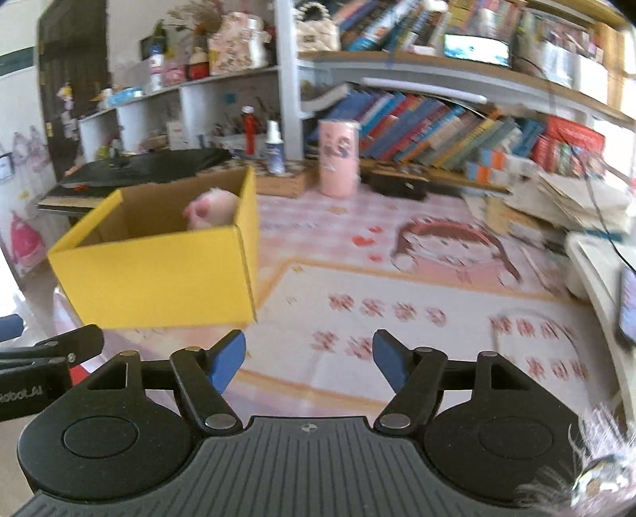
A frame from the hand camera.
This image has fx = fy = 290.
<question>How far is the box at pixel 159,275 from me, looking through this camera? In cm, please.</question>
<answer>26 cm</answer>
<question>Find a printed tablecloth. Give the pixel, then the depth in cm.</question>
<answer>398,318, 31 cm</answer>
